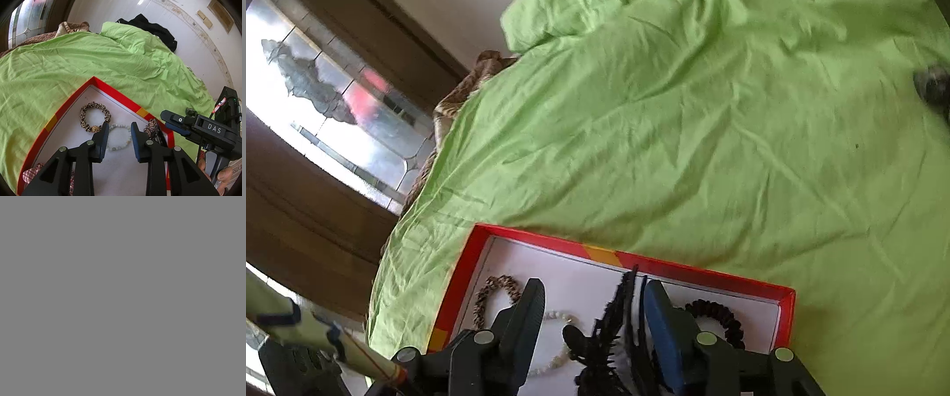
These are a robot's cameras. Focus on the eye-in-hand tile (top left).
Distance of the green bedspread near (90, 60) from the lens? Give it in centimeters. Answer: 26.0
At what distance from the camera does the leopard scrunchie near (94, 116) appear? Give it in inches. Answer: 6.3
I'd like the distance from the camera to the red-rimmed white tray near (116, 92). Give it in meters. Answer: 0.198
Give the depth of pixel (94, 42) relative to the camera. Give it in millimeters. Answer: 295
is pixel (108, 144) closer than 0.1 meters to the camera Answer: no
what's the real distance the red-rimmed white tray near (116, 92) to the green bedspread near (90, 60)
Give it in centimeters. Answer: 15.1
